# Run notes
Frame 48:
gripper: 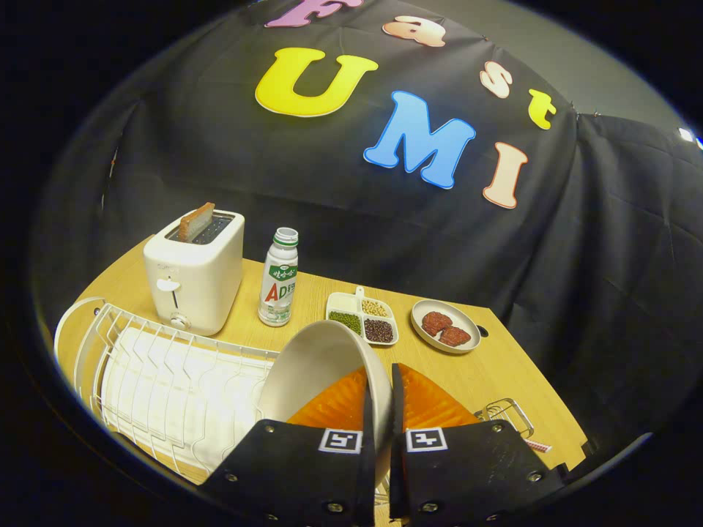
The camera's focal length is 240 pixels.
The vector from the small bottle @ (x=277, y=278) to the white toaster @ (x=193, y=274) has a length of 0.130 meters.
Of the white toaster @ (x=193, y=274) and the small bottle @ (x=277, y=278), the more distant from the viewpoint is the small bottle.
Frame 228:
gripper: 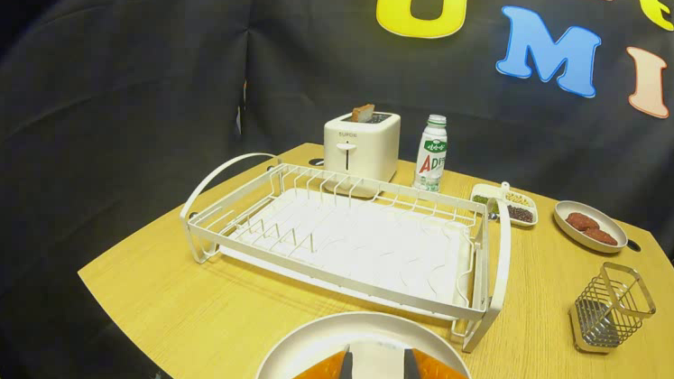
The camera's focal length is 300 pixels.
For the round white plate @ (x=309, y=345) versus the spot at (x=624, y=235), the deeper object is the spot at (x=624, y=235).
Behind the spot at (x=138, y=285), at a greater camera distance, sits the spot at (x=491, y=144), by 0.497 meters.
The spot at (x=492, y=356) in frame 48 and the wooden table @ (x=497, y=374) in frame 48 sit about 0.067 meters from each other.
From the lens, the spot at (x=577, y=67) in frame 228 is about 0.629 meters away.
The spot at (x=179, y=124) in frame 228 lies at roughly 0.839 meters from the camera.
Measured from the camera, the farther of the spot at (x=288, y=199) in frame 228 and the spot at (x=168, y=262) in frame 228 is the spot at (x=288, y=199) in frame 228.
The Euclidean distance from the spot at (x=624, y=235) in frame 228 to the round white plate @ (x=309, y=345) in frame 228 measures 0.660 meters.
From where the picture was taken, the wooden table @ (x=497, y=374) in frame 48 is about 0.397 meters away.
